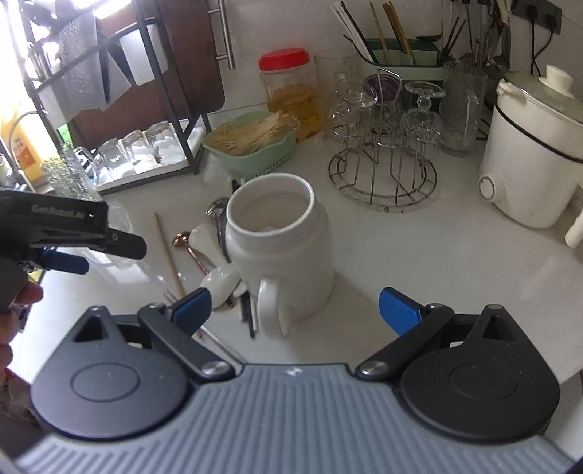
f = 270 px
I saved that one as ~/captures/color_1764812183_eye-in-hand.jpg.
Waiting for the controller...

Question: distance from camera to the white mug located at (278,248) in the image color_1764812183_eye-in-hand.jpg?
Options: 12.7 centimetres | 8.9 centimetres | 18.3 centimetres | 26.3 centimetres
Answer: 18.3 centimetres

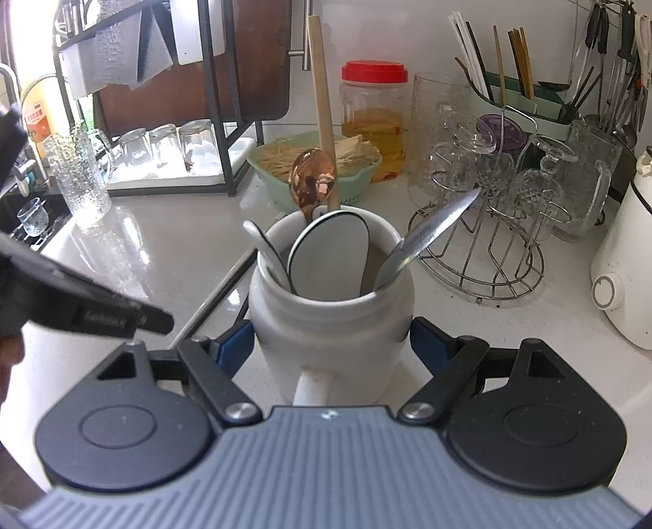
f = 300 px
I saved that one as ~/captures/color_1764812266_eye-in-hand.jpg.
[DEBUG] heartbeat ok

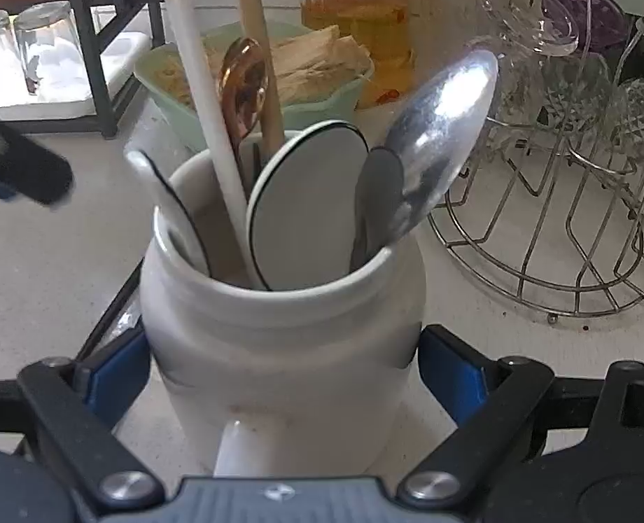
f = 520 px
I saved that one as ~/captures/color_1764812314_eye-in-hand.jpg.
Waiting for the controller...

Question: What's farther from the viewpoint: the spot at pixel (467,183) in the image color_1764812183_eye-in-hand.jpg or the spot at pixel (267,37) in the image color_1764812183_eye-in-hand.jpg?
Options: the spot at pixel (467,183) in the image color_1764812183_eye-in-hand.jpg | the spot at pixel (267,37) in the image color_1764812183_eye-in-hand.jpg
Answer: the spot at pixel (267,37) in the image color_1764812183_eye-in-hand.jpg

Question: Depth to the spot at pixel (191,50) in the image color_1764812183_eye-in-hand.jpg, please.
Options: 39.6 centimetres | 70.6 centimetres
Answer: 39.6 centimetres

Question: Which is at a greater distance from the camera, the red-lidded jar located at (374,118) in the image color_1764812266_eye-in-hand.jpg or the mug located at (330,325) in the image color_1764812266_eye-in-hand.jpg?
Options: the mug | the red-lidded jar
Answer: the red-lidded jar

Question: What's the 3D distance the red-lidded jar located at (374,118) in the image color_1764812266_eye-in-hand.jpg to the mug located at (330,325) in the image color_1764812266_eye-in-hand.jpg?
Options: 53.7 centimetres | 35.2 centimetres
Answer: 35.2 centimetres

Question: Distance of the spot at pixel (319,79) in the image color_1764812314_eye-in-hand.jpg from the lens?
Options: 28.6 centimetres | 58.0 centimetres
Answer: 28.6 centimetres

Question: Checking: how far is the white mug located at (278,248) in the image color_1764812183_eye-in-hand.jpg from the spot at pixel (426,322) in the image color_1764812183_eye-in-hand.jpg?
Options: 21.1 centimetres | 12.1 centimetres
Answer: 12.1 centimetres

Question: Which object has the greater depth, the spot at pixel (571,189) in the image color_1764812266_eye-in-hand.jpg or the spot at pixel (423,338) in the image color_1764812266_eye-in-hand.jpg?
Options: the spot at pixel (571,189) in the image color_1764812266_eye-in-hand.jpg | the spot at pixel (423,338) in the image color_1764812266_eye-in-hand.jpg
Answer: the spot at pixel (571,189) in the image color_1764812266_eye-in-hand.jpg

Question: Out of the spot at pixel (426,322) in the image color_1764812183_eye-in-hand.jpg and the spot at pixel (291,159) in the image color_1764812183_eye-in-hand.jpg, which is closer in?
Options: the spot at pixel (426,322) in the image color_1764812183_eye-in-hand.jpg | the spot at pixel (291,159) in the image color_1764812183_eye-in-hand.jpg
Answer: the spot at pixel (426,322) in the image color_1764812183_eye-in-hand.jpg

